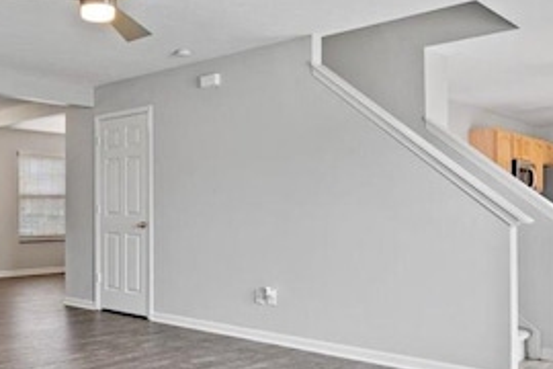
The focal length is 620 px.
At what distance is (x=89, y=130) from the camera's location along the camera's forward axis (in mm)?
6808

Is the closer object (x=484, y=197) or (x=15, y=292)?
(x=484, y=197)

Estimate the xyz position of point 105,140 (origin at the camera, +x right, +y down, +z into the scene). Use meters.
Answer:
(-1.89, -0.49, 6.64)

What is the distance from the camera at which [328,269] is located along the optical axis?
5.11 metres

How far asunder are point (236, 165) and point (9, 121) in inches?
170

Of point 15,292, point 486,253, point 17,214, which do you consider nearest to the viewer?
point 486,253

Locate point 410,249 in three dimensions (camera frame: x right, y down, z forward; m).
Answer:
(0.91, 0.47, 4.79)

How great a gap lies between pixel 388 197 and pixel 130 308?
9.82 ft

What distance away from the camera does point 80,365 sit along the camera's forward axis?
14.0 feet

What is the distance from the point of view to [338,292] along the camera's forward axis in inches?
199

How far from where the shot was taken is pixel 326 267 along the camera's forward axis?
16.8 feet

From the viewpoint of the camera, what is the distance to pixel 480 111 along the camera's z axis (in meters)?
9.11

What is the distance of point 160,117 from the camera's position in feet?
20.2

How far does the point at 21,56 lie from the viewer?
526 cm

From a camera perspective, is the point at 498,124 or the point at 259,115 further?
the point at 498,124

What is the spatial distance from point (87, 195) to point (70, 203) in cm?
32

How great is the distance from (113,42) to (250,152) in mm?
1522

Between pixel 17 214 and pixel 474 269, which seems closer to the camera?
pixel 474 269

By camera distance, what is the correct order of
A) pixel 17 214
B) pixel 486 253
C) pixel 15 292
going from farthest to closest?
1. pixel 17 214
2. pixel 15 292
3. pixel 486 253

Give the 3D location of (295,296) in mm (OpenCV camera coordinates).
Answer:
(125, 920, 5241)

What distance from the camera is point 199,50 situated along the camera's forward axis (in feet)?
17.8

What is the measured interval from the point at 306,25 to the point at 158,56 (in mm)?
1423

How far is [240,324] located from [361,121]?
2022mm
